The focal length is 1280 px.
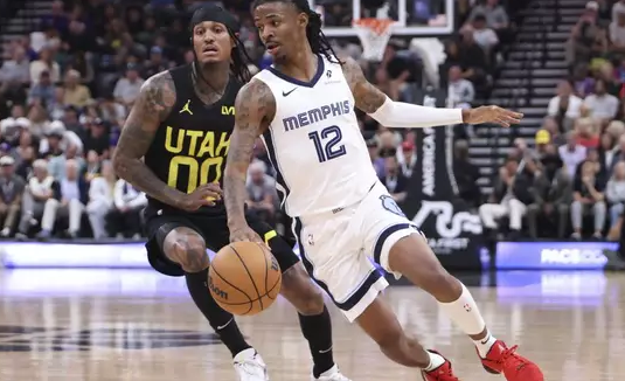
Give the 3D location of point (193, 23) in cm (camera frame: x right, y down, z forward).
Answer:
(-57, -80, 615)

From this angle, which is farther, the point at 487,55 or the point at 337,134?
the point at 487,55

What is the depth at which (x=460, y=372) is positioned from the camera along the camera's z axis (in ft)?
22.2

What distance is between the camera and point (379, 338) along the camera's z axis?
18.7 feet

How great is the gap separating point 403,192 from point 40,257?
4783mm

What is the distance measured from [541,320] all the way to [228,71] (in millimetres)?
3924

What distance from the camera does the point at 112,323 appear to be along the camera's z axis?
940 cm

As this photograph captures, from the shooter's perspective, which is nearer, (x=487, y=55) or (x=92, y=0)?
(x=487, y=55)

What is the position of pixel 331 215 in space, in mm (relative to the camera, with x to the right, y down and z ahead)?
(82, 110, 5579)

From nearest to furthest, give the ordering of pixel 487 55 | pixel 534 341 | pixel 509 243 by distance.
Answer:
pixel 534 341
pixel 509 243
pixel 487 55

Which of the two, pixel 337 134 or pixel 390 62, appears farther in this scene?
pixel 390 62

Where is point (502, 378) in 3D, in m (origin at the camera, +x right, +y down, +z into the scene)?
(0.98, 0.97, 6.59)

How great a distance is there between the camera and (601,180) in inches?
597

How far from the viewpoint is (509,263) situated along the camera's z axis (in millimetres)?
14838

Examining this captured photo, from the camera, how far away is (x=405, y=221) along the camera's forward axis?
558cm

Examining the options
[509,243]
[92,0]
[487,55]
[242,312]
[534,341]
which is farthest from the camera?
[92,0]

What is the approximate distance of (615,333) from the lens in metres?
8.48

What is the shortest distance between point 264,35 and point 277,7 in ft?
0.45

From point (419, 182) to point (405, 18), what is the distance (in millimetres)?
1963

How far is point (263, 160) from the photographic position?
52.8ft

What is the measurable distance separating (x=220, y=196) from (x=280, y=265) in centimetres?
43

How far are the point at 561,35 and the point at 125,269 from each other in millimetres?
7689

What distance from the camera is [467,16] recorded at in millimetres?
18150
